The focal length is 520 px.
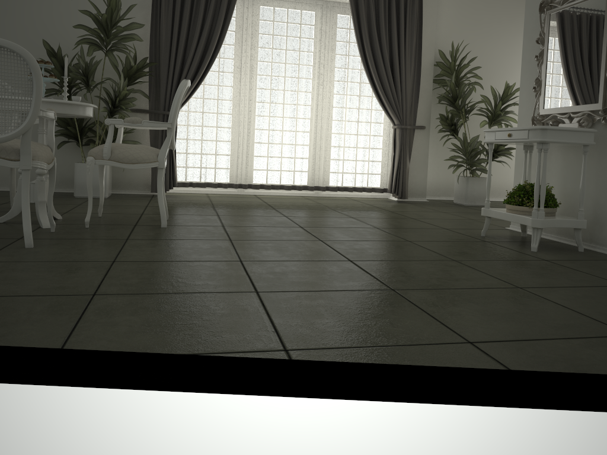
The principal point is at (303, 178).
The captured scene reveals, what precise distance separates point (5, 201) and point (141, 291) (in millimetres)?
3441

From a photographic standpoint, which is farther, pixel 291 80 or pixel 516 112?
pixel 516 112

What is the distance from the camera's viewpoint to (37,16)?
570 centimetres

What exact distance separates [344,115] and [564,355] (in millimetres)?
5146

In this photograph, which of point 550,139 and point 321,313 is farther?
point 550,139

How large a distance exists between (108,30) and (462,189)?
445cm

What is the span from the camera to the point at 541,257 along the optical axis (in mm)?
3161

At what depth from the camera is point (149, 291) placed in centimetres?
205

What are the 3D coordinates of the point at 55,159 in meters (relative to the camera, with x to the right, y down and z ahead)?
(-1.52, -0.11, 3.21)

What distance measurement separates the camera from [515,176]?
4.39m

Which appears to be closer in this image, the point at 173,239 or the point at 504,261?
the point at 504,261

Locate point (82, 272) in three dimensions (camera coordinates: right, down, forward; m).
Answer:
(-0.97, 0.41, 2.29)

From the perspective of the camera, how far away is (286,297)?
6.73 feet

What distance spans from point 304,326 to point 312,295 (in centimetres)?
38

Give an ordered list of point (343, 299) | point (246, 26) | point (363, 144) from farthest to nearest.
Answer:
point (363, 144) → point (246, 26) → point (343, 299)

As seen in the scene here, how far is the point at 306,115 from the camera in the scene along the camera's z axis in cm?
633

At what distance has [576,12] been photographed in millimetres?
3678

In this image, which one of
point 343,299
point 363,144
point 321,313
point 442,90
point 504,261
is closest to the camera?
point 321,313

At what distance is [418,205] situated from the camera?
621 centimetres

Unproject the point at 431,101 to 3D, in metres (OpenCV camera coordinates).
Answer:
(1.75, -1.04, 7.12)

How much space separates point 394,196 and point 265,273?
14.3 feet

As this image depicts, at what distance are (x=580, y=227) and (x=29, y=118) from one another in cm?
334

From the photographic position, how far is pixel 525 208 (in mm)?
3548
